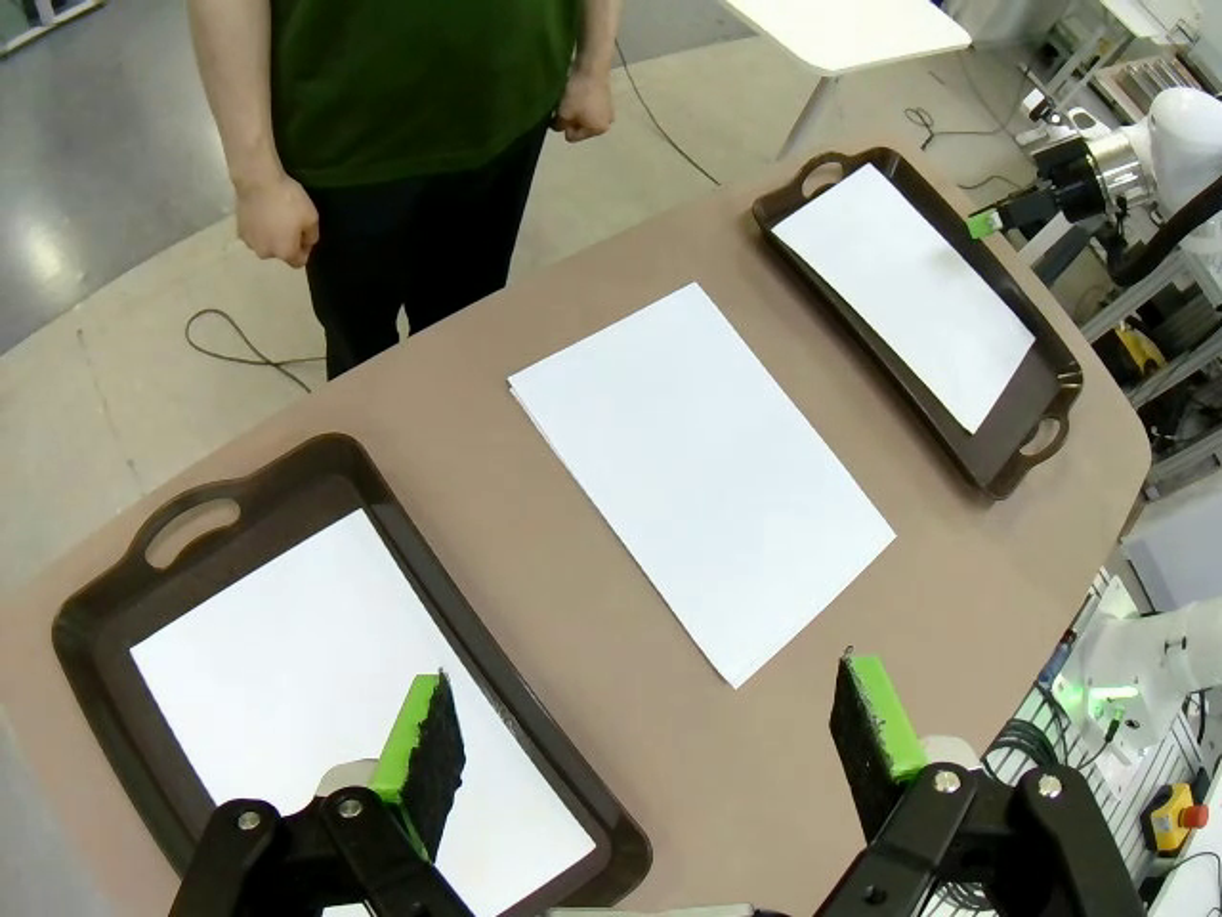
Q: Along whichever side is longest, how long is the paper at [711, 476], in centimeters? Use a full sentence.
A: Lengthwise, the paper at [711, 476] comes in at around 30.0 cm.
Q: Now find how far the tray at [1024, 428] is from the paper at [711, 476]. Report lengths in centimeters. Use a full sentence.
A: The distance from the paper at [711, 476] to the tray at [1024, 428] is 39.0 cm.
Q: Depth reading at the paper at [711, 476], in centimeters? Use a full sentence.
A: Seen from the camera, the paper at [711, 476] lies at a depth of 56.4 cm.
